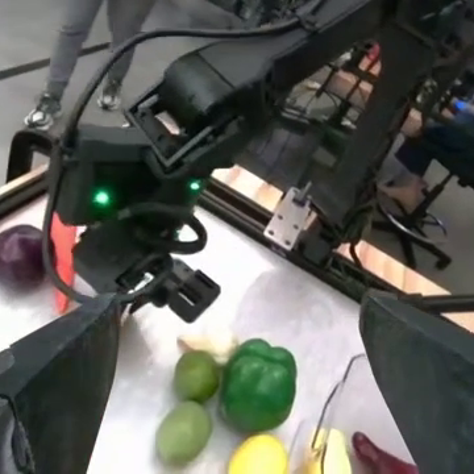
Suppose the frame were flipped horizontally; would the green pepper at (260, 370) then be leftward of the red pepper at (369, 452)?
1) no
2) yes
1
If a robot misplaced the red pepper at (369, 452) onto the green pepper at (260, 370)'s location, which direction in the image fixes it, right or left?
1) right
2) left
1
